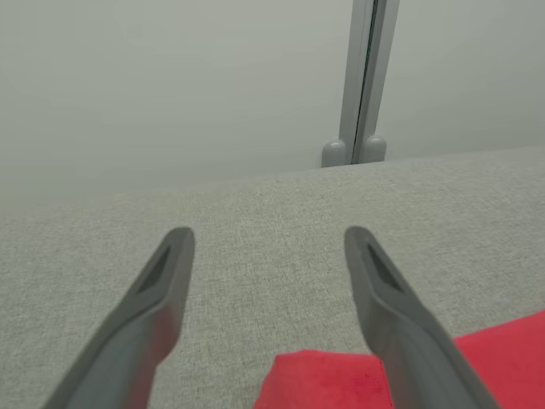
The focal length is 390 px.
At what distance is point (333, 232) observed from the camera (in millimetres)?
260

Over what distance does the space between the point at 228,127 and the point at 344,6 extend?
0.228 metres

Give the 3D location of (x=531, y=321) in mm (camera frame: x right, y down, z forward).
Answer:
(131, 59, 190)

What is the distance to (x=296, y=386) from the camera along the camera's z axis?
15.0cm

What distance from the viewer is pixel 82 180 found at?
1.963 feet

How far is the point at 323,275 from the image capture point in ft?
0.740

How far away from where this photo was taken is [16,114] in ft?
1.728

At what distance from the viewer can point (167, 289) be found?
8.2 centimetres

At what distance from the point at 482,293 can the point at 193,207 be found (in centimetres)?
20.2

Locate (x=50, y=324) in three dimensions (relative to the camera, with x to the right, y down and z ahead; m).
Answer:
(-0.116, 0.063, 0.205)

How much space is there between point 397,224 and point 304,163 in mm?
390

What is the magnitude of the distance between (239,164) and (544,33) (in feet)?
1.672

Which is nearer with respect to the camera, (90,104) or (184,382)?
(184,382)

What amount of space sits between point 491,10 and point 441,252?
0.485 m

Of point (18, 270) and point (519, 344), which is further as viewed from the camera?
point (18, 270)

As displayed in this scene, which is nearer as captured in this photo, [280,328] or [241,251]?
[280,328]

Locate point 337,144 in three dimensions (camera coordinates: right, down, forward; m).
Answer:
(0.105, -0.095, 0.628)

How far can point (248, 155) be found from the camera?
2.034ft

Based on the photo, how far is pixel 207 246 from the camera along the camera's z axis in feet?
0.832

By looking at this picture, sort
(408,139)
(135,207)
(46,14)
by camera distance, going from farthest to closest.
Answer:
1. (408,139)
2. (46,14)
3. (135,207)

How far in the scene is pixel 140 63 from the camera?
51.5cm

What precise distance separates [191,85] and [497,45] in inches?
18.09

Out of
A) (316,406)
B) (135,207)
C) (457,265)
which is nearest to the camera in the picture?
(316,406)
